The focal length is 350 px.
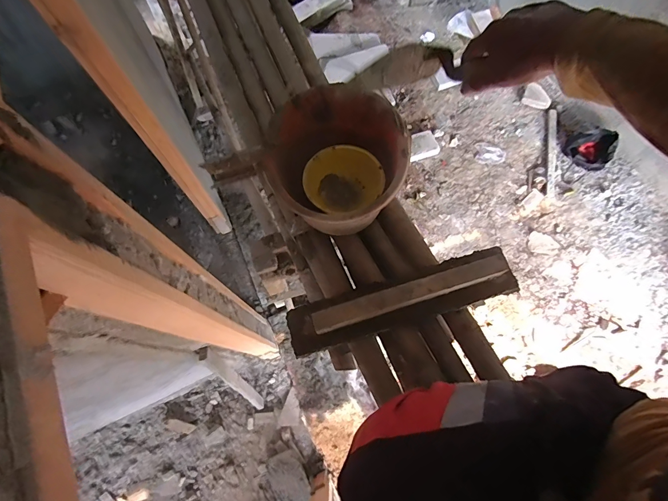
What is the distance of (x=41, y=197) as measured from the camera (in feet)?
1.630

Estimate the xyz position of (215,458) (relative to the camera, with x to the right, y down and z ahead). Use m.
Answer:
(-0.743, 1.311, 2.225)

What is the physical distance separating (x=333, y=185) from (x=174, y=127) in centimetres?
176.3

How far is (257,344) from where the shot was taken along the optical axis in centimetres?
163.4

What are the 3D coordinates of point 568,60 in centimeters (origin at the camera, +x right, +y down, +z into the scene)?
(21.0, -17.0, 31.7)

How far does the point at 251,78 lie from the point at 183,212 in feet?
6.301

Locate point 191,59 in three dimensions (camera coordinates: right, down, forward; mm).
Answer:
(-975, -1313, 2428)

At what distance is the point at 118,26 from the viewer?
1.742 meters

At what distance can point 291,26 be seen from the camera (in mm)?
1031

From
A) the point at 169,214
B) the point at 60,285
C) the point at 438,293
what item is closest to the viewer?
the point at 60,285

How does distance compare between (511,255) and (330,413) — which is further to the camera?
(511,255)

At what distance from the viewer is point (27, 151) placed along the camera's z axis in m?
0.509

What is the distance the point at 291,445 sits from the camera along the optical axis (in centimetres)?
219.9

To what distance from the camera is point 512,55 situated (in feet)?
1.173

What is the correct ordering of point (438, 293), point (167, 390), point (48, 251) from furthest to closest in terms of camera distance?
point (167, 390)
point (438, 293)
point (48, 251)

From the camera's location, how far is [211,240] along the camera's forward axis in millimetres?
2624

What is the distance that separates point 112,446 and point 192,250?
1318 millimetres

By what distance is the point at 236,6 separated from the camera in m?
1.048

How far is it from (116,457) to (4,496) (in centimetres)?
241.4

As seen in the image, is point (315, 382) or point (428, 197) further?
point (428, 197)

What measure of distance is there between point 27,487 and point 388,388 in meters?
0.537

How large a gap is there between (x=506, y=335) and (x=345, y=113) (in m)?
2.259

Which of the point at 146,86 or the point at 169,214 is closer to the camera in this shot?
the point at 146,86
